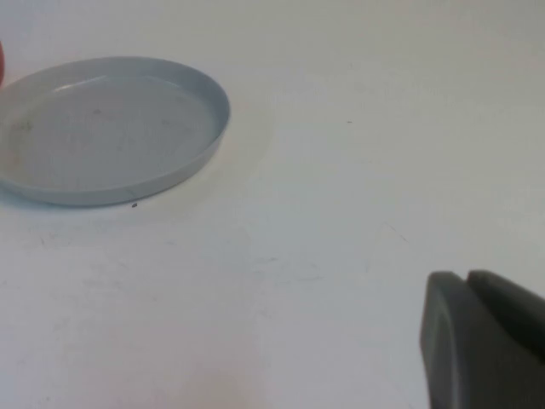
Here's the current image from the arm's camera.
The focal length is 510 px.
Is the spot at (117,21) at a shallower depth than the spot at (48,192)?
no

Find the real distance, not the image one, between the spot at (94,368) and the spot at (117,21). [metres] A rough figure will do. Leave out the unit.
0.43

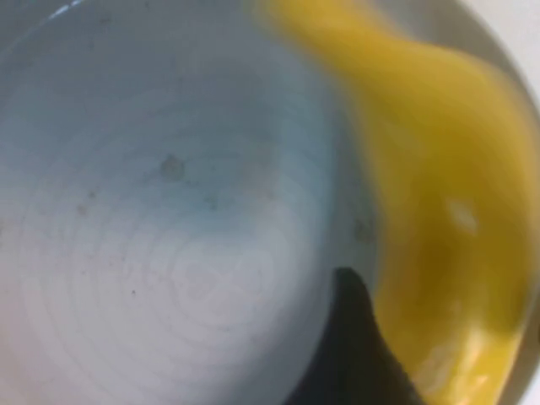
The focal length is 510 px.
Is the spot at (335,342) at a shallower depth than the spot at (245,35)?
yes

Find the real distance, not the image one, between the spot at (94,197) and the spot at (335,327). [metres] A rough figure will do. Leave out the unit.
0.10

